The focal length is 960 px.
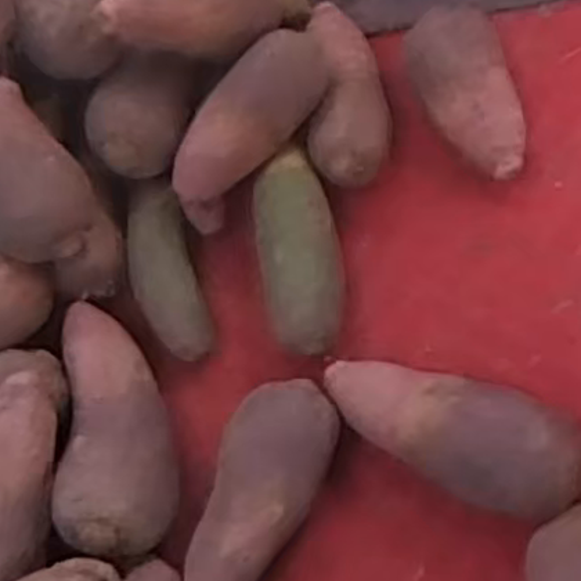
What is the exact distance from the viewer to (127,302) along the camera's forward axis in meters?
0.721

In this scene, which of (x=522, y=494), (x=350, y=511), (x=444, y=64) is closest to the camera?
(x=522, y=494)

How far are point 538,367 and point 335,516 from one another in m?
0.179

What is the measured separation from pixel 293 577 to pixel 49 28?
41.3cm

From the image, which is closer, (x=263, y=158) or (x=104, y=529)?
(x=104, y=529)

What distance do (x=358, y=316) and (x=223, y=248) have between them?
119 millimetres

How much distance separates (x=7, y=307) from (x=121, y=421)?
0.115 meters

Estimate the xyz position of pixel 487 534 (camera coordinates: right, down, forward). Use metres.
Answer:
(0.133, 0.164, 0.642)

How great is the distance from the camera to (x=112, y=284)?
0.720 metres

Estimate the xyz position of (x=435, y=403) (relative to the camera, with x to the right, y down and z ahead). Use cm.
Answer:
(9.2, 7.2, 61.1)

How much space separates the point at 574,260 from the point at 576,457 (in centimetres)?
18.1

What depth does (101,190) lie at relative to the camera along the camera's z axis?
76.1 centimetres

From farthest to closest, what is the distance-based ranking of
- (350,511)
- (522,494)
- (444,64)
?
1. (444,64)
2. (350,511)
3. (522,494)

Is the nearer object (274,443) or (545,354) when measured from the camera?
(274,443)

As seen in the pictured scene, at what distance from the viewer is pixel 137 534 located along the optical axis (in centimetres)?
60.9

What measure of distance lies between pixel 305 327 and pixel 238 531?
0.481 feet

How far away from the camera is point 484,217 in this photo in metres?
0.735

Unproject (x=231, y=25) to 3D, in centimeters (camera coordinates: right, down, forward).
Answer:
(-4.3, -19.3, 70.1)

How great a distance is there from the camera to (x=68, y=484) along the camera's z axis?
0.608 meters

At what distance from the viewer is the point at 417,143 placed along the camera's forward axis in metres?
0.763

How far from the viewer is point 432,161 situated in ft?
2.492

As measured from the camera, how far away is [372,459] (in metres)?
0.664
